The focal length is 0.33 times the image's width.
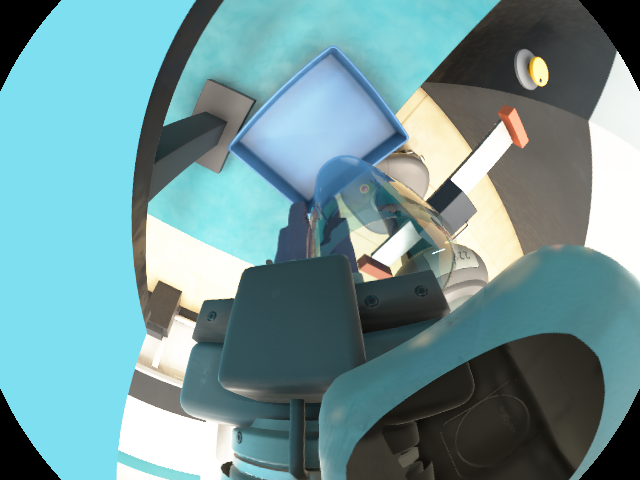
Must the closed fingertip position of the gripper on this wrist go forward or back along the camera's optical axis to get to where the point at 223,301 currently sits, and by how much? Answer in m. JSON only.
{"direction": "back", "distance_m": 0.079}

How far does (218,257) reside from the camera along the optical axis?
161.4 cm

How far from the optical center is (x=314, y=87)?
0.964 feet

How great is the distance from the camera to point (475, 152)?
0.336 meters

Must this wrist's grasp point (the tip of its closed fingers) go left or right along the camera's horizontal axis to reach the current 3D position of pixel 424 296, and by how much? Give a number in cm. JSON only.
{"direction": "right", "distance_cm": 3.8}

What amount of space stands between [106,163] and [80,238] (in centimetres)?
4.1

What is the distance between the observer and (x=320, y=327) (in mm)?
41

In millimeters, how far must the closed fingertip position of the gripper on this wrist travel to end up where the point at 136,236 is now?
186

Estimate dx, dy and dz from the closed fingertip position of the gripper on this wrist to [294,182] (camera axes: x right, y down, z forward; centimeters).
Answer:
(-4.8, -9.6, 25.4)

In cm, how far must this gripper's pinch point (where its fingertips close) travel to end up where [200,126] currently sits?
23.7

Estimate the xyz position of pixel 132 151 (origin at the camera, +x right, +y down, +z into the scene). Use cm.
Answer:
(-10.8, -5.1, 8.1)

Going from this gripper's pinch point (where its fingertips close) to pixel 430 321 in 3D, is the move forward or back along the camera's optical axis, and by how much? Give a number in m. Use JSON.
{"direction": "back", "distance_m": 0.100}

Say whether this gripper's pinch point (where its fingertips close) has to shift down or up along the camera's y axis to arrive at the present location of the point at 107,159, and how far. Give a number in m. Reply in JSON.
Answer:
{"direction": "up", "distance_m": 0.021}

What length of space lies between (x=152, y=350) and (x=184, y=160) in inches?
99.53

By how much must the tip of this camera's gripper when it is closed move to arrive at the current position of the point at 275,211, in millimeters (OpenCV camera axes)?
(-95, -44, 301)

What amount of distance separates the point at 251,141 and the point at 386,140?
25.1cm

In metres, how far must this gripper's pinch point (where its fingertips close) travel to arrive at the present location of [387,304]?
0.103

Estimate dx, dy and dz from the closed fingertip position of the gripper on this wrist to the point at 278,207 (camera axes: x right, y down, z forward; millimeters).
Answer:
(-87, -52, 295)

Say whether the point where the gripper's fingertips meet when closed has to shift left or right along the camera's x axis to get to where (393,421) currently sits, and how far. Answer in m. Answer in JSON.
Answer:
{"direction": "right", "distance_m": 0.022}

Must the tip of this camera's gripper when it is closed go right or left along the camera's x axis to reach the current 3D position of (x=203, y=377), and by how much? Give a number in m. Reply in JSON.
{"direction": "left", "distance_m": 0.036}
